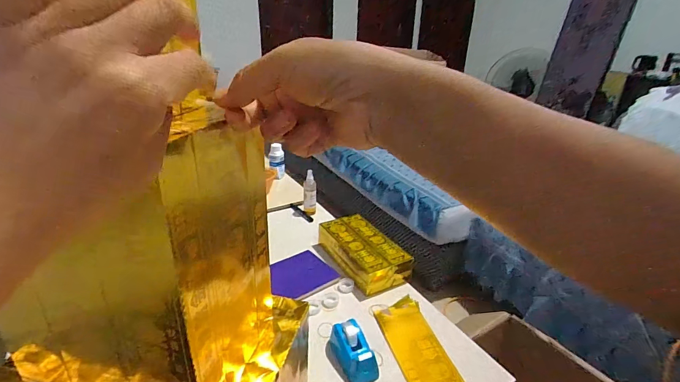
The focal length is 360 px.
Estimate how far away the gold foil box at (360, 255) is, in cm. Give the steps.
Edge pixels: (333, 219), (396, 287)
Real span ~ 24.2 cm
Span in the image = sqrt((396 - 333)**2 + (287 - 219)**2) = 93 px
Distance = focal length * real span / span in the image = 360 * 24.2 / 93 = 93.7 cm
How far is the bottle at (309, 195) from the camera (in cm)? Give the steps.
Edge pixels: (310, 169), (309, 215)
Real span ~ 15.1 cm
Span in the image = sqrt((310 - 309)**2 + (215 - 169)**2) = 46 px
Distance = focal length * real span / span in the image = 360 * 15.1 / 46 = 118.2 cm
